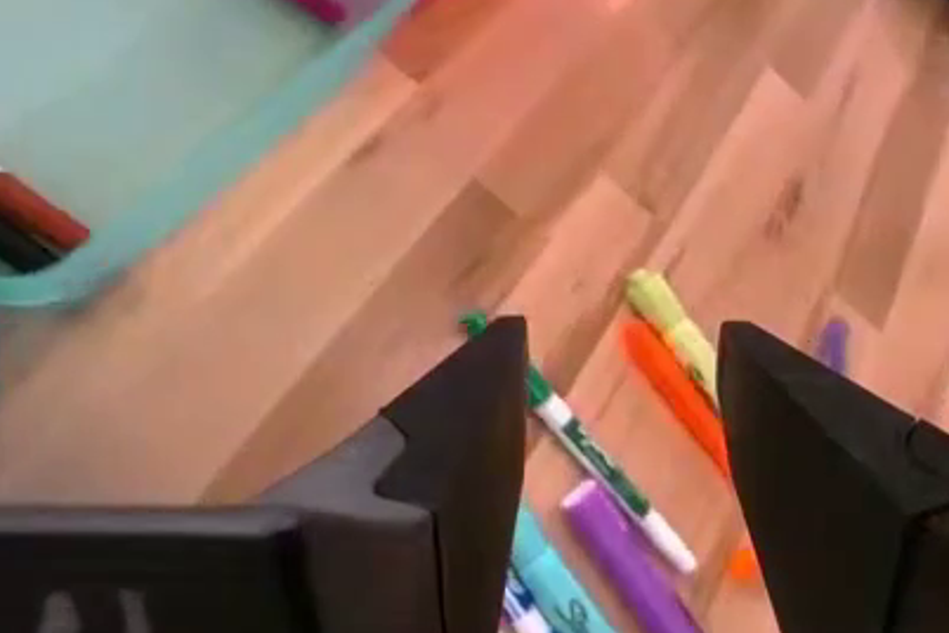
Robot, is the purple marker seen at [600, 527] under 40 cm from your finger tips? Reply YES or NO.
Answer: YES
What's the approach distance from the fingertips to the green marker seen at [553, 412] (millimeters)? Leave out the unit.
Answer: 163
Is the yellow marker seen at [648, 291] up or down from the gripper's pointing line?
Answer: down
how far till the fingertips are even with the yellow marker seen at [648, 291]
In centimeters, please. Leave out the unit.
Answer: 21.3
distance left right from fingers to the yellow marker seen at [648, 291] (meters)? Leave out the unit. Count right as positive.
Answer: 0.025
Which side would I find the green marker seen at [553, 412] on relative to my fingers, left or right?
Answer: left
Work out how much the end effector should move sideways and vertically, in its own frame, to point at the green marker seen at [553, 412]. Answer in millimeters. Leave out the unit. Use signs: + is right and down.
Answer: [-16, 117]
